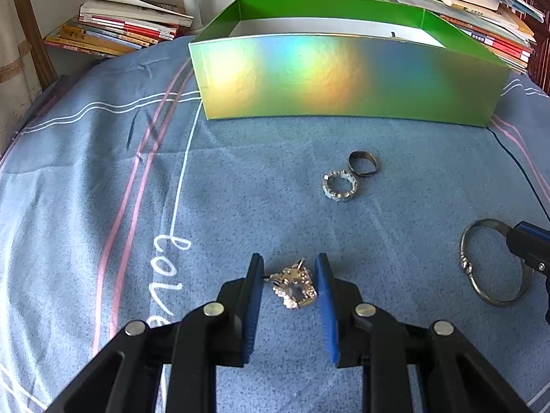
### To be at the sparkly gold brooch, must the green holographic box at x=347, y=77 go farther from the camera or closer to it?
closer

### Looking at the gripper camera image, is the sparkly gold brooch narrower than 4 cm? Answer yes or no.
yes

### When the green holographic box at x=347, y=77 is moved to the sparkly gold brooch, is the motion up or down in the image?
down

